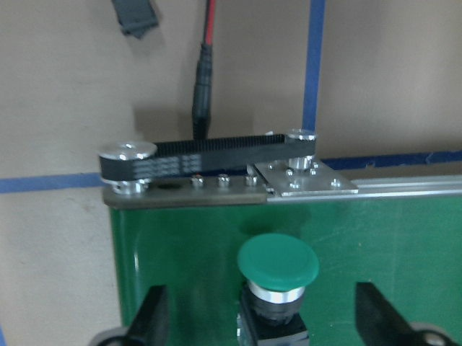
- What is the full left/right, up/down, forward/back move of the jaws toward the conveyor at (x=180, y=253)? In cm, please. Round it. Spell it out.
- Left by four centimetres / up by one centimetre / forward by two centimetres
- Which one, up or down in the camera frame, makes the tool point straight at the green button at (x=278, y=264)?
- Up
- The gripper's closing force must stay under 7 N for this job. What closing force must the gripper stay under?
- 7 N
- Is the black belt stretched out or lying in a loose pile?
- The black belt is stretched out between two round metal pieces.
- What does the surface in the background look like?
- It is a plain greyish-beige surface with strips of blue tape or lines on it.
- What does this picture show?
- It shows a close view of a green panel with a metal edge, a black belt around two metal rollers, and a round green-topped part with a silver collar and black body, with a cable lying behind.
